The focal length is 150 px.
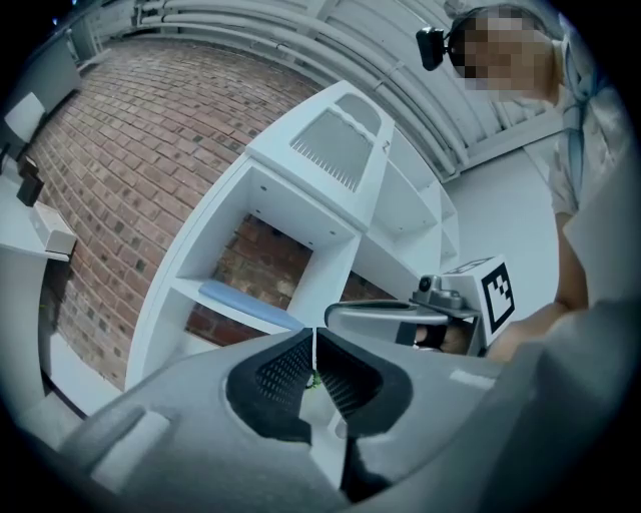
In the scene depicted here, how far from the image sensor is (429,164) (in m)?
1.093

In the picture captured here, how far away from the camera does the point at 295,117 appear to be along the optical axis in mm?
282

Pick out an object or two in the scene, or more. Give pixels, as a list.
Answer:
- blue slab [250, 302]

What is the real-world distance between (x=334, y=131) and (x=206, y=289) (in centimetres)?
46.1

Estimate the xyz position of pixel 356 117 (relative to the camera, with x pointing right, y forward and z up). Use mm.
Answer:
(125, 395, 457)

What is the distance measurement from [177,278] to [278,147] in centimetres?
28.7

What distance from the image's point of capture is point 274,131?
0.254 meters

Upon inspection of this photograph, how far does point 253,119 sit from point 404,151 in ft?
2.514

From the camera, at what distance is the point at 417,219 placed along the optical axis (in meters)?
0.616

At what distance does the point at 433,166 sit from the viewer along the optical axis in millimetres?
1094

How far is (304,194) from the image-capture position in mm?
284

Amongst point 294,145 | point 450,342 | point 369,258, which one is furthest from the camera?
point 369,258

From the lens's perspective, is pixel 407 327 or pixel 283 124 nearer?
pixel 407 327

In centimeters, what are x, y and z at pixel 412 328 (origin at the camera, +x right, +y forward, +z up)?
(7.1, 9.7, -5.6)

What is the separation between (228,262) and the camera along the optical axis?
18.48 inches

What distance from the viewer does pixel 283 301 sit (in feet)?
1.760

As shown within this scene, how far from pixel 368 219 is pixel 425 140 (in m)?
1.296
